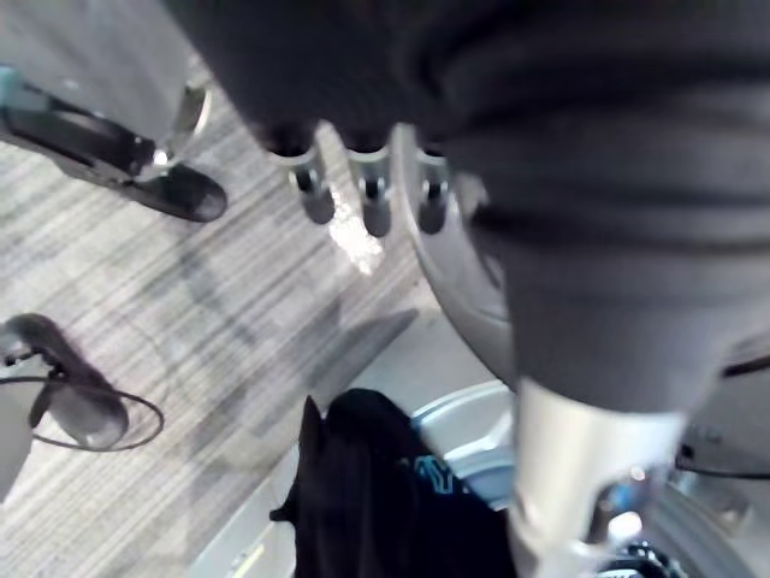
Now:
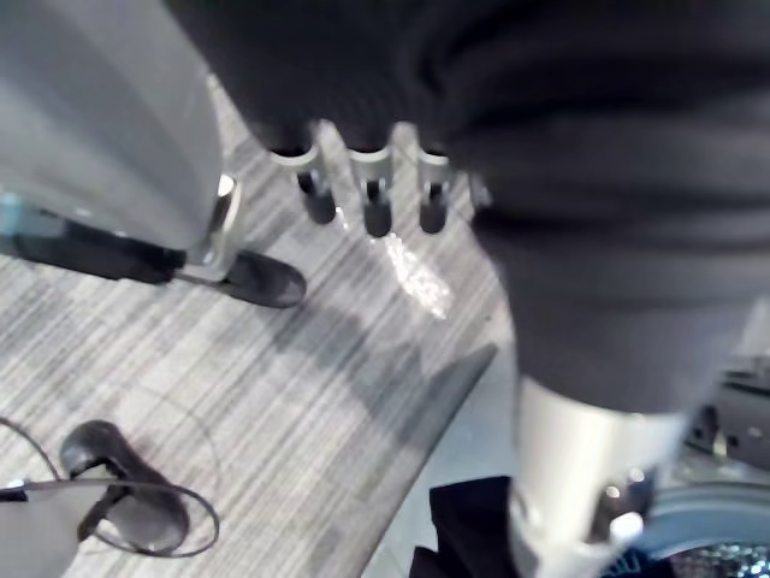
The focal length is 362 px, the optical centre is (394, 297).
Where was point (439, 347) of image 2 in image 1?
[361, 302]
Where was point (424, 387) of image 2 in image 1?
[339, 338]
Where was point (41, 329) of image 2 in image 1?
out of view
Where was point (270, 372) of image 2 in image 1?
[173, 294]
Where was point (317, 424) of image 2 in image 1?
[218, 355]
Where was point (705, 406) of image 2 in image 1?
hidden
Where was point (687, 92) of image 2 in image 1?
on the gripper
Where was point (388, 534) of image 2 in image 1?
[276, 469]
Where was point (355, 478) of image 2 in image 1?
[252, 414]
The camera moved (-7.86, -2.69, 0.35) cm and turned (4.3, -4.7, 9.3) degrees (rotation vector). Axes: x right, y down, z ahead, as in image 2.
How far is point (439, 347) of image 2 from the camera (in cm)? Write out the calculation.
Same point in image 1: (361, 302)
Lens distortion: small
Corrected for the turn = (361, 302) rotated by (-4.3, 4.7, -9.3) degrees = (394, 332)
Shift in x = 394 - 439 = -45 px
Pixels from centre = 394 - 394 = 0 px
Depth = (focal length * move right - pixels from centre * move ahead) / shift = (362 * (-7.86) - 0 * 0.35) / (-45) = (-2845.32 - 0) / (-45) = -2845.32 / (-45) = 63.2 cm
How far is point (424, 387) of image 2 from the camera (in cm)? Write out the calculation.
Same point in image 1: (339, 338)
Lens distortion: small
Corrected for the turn = (339, 338) rotated by (-4.3, 4.7, -9.3) degrees = (378, 371)
Shift in x = 378 - 424 = -46 px
Pixels from centre = 378 - 394 = -16 px
Depth = (focal length * move right - pixels from centre * move ahead) / shift = (362 * (-7.86) - (-16) * 0.35) / (-46) = (-2845.32 - (-5.6)) / (-46) = -2839.72 / (-46) = 61.7 cm
